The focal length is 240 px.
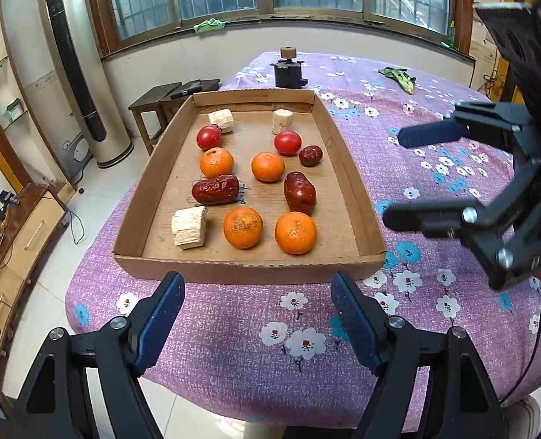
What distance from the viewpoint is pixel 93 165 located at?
5.410ft

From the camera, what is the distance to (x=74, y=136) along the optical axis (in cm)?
139.9

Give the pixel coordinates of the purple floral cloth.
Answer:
(307, 328)

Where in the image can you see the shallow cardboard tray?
(249,266)

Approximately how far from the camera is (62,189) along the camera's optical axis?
131.4cm

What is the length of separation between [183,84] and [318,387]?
5.928 feet

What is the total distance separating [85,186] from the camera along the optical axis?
1479mm

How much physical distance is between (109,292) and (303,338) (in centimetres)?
16.7

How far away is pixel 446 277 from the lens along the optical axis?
0.167 meters

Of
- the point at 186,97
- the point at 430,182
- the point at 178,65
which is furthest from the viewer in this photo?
the point at 178,65

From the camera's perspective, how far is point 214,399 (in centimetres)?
12.8

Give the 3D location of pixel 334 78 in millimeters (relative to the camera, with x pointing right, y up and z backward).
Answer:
(161, 340, -490)

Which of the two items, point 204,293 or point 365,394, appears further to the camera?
point 204,293

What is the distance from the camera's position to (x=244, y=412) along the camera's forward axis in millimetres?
123

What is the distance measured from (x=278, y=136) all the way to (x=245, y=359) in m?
0.227

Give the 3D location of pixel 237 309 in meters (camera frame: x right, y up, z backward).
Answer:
(-0.023, -0.065, -0.163)

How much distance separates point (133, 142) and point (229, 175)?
207.6cm

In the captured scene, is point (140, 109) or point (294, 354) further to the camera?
point (140, 109)

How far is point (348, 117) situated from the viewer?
1.166ft
